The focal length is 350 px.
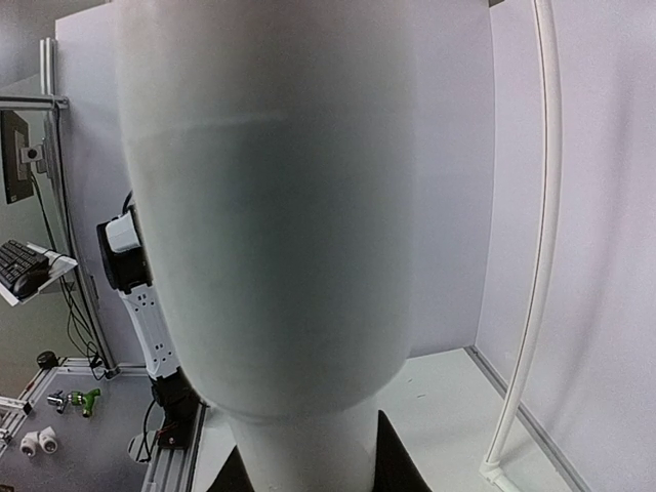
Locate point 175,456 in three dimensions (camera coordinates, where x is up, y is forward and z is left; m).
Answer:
(-0.431, 0.598, 0.298)

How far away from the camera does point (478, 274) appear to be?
908 mm

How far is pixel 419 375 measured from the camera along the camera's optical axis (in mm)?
845

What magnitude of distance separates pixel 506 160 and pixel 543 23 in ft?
1.71

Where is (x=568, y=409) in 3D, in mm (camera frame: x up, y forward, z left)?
(-328, 540, -500)

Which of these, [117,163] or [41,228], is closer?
[117,163]

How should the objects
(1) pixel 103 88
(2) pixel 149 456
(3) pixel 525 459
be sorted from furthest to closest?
1. (1) pixel 103 88
2. (2) pixel 149 456
3. (3) pixel 525 459

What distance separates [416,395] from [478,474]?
10.53 inches

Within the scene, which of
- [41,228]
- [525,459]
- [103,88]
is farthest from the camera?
[41,228]

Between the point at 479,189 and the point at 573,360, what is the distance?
0.47 metres

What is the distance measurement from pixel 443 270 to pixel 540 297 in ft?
1.64

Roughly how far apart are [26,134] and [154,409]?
2.460 ft

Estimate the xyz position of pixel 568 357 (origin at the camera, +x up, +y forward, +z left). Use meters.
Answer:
(-0.218, 0.558, -0.490)

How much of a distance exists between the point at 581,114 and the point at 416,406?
70.3 cm

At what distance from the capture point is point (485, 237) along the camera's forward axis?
87.6cm

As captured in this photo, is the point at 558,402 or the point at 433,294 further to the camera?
the point at 433,294

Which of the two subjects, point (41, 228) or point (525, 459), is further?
point (41, 228)

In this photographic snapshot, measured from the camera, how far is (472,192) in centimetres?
82.9

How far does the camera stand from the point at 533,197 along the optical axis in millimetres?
668

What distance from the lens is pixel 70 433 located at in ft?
2.00

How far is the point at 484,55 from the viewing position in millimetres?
720

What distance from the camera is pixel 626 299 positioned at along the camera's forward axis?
415 millimetres

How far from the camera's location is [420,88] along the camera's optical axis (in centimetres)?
73.2
